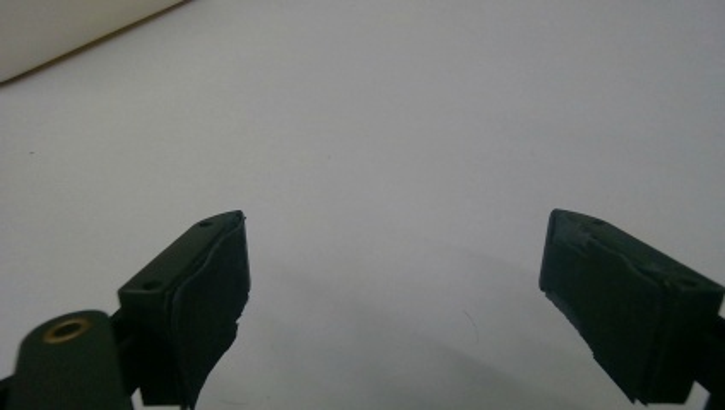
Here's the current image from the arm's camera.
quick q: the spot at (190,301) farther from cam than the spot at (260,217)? No
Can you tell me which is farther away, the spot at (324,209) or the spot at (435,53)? It would be the spot at (435,53).
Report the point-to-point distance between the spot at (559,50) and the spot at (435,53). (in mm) Close to 86mm.
